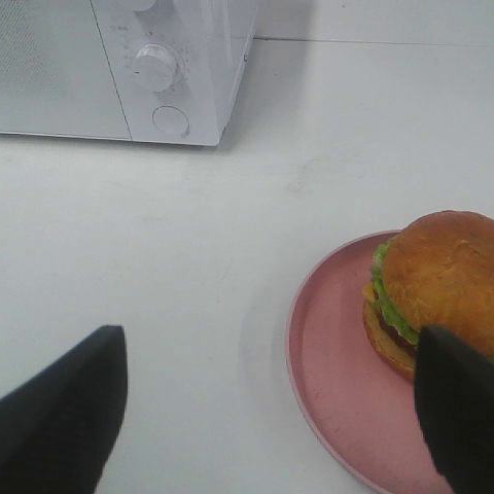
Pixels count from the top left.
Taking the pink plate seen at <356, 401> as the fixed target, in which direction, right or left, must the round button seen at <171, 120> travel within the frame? right
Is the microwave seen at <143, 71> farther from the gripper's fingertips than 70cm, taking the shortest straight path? no
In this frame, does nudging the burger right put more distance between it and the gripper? yes
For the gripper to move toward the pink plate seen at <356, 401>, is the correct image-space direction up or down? down
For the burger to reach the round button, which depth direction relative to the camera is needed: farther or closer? farther
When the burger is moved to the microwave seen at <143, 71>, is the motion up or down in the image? up
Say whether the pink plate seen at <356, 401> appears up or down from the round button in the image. down
